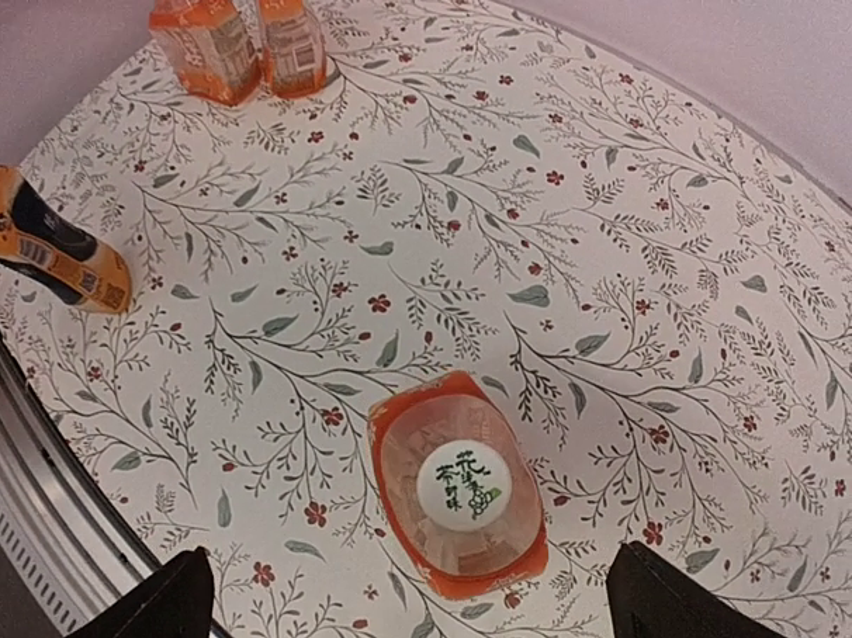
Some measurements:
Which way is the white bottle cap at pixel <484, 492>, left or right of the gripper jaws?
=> Right.
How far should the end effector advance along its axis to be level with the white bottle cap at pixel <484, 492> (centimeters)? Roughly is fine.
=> 5 cm.
